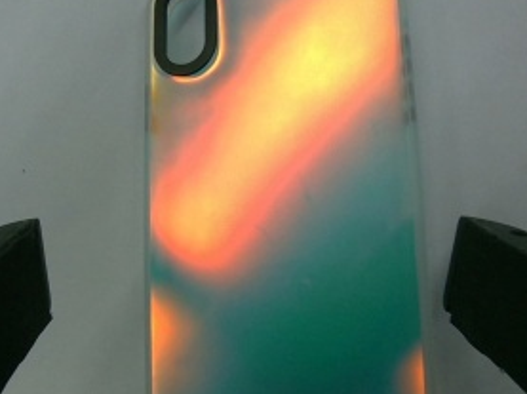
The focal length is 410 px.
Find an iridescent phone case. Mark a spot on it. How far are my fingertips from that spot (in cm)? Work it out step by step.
Where the fingertips would meet: at (248, 229), depth: about 11.4 cm
Iridescent phone case: at (284, 339), depth: about 9.9 cm
Ahead = object depth - fingertip depth = 9.9 - 11.4 = -1.5 cm
Right of the fingertips: about 0.7 cm
Down from the fingertips: about 2.6 cm
Distance = sqrt(ahead^2 + right^2 + down^2) = sqrt((-1.5)^2 + 0.7^2 + 2.6^2) = 3.1 cm
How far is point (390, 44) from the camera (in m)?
0.118
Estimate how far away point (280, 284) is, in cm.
10.1
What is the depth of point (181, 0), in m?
0.138
